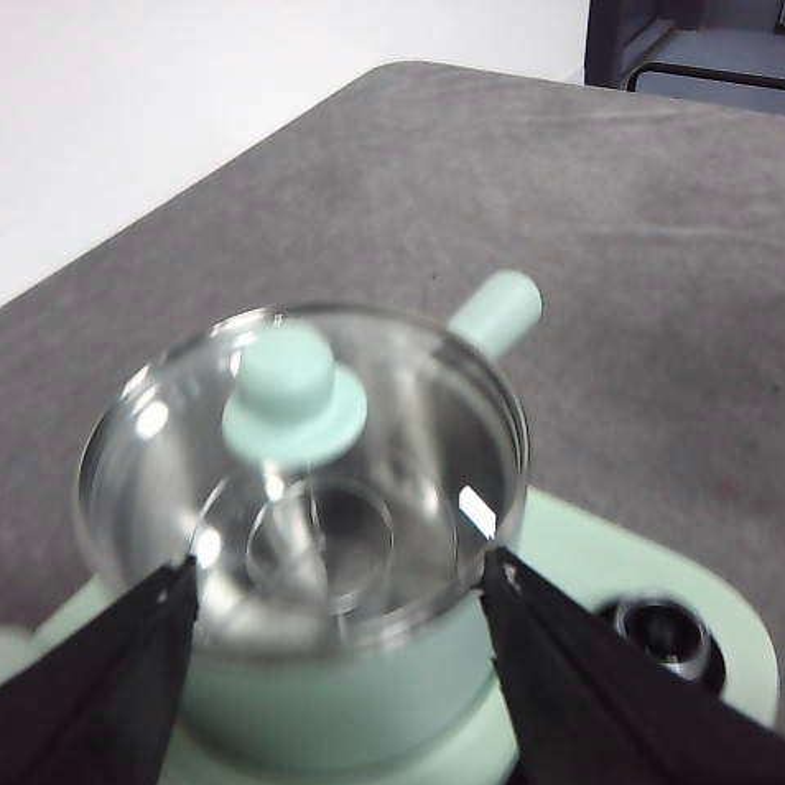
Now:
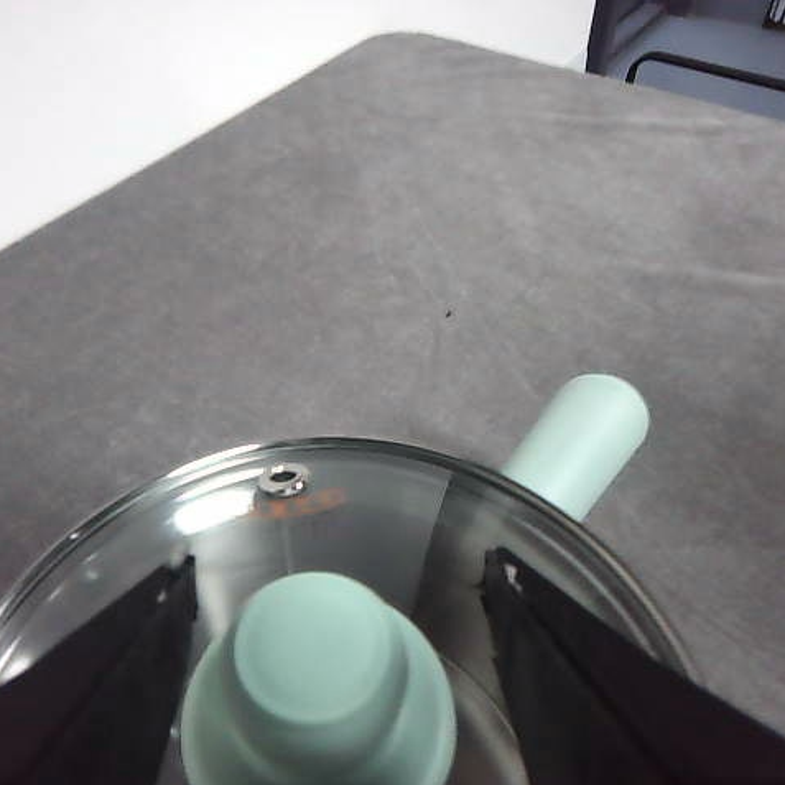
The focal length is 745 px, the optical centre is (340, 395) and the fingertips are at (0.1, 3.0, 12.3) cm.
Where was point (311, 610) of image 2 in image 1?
[284, 350]
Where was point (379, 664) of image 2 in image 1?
[320, 371]
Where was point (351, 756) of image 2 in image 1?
[307, 410]
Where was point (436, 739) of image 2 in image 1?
[355, 414]
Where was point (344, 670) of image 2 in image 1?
[302, 373]
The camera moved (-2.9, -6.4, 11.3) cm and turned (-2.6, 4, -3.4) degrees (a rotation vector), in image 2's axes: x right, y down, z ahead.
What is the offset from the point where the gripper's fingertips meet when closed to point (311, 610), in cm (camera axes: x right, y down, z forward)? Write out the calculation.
Match in image 1: (284, 350)
Lens distortion: small
Corrected for the turn = (284, 350) rotated by (2.6, -4, 3.4) degrees = (235, 311)
Parallax in y = 311 − 610 = -299 px
Pixels from centre = 311 − 395 = -84 px
Depth = (focal length × move down − pixels from centre × move ahead) / parallax = (745 × (-6.4) − (-84) × 11.3) / (-299) = (-4768 − (-949.2)) / (-299) = -3818.8 / (-299) = 12.8 cm
Right of the camera = (x − centre x) × depth / focal length = (311 − 340) × 12.8 / 745 = -0.5 cm
Down from the camera = (y − centre y) × depth / focal length = (610 − 395) × 12.8 / 745 = 3.7 cm
Offset = (right, down, depth) − fingertips = (-0.5, 3.7, 12.8) − (0.1, 3.0, 12.3) = (-0.6, 0.7, 0.5) cm
Between the fingers? yes
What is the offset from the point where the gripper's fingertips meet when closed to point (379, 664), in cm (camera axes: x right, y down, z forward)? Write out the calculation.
Match in image 1: (320, 371)
Lens distortion: small
Corrected for the turn = (320, 371) rotated by (2.6, -4, 3.4) degrees = (270, 334)
Parallax in y = 334 − 664 = -330 px
Pixels from centre = 334 − 395 = -61 px
Depth = (focal length × move down − pixels from centre × move ahead) / parallax = (745 × (-6.4) − (-61) × 11.3) / (-330) = (-4768 − (-689.3)) / (-330) = -4078.7 / (-330) = 12.4 cm
Right of the camera = (x − centre x) × depth / focal length = (379 − 340) × 12.4 / 745 = 0.6 cm
Down from the camera = (y − centre y) × depth / focal length = (664 − 395) × 12.4 / 745 = 4.5 cm
Offset = (right, down, depth) − fingertips = (0.6, 4.5, 12.4) − (0.1, 3.0, 12.3) = (0.5, 1.5, 0.1) cm
Between the fingers? maybe
